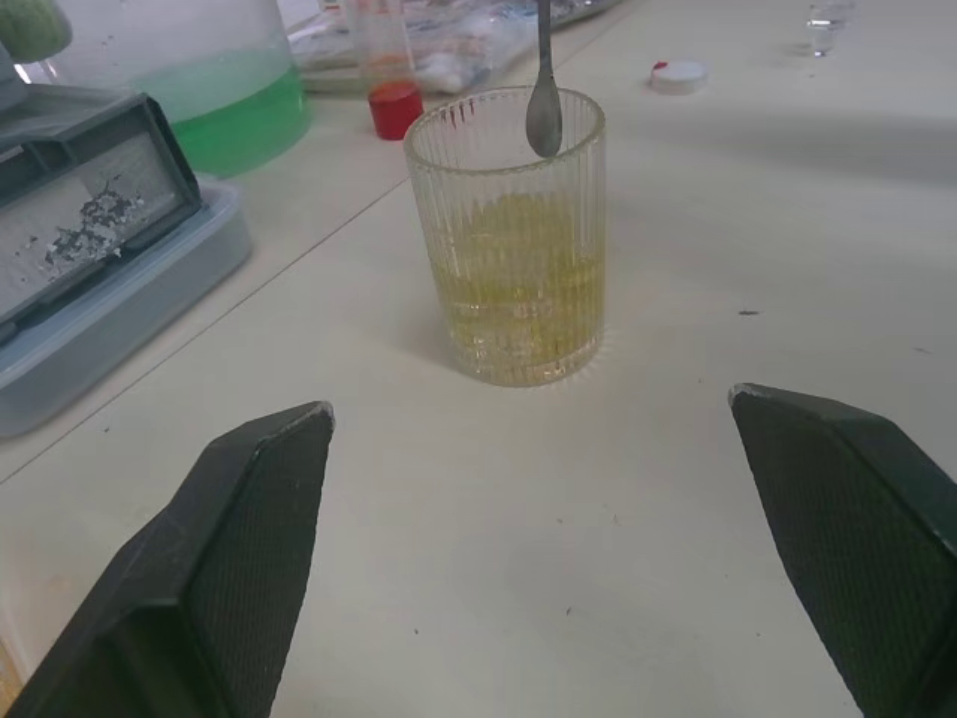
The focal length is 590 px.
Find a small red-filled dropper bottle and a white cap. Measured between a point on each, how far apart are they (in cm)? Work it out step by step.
Small red-filled dropper bottle: pixel (377, 26), depth ~ 38.4 cm
White cap: pixel (673, 78), depth ~ 40.7 cm
Gap in the image plane ~ 20.3 cm
Depth gap = 40.7 - 38.4 = 2.3 cm
Total distance = sqrt(gap in the image plane**2 + depth gap**2) = sqrt(20.3**2 + 2.3**2) = 20.4 cm
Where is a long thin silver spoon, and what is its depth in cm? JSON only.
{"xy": [543, 118], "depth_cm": 21.5}
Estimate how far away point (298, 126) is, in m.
0.449
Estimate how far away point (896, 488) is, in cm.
6.3
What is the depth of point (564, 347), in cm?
22.4
